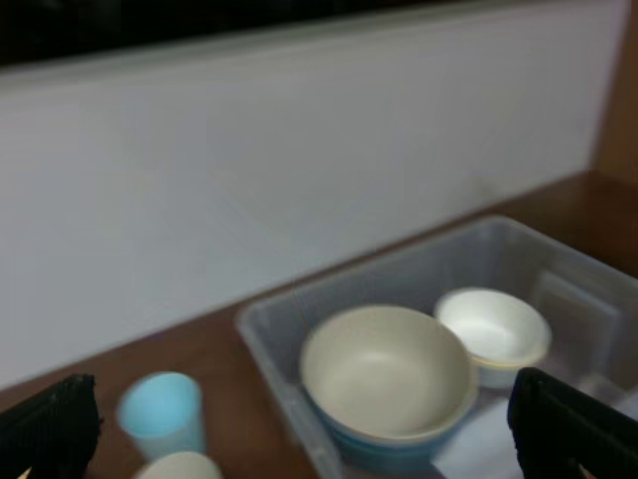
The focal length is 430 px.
### For this image, determine the depth of pixel x=53, y=250. Roughly is fine.
0.50 meters

### Is it the case that pixel x=423, y=60 lies farther from the camera than pixel x=306, y=326? Yes or no?
yes

### how far away is pixel x=439, y=43 from the camera in this shot
Roughly is fine.
0.66 meters

### camera to pixel x=427, y=23 distance pls
Roughly is fine.
0.64 meters

### Could you tell me how far apart pixel x=53, y=250 and pixel x=331, y=143 really are? Roughly is fine.
0.40 meters

### Pixel x=306, y=326 is how far from pixel x=439, y=43? Roughly is fine.
0.47 meters

### does pixel x=407, y=402 exceed 0.2 meters in distance from the camera
Yes or no?
yes

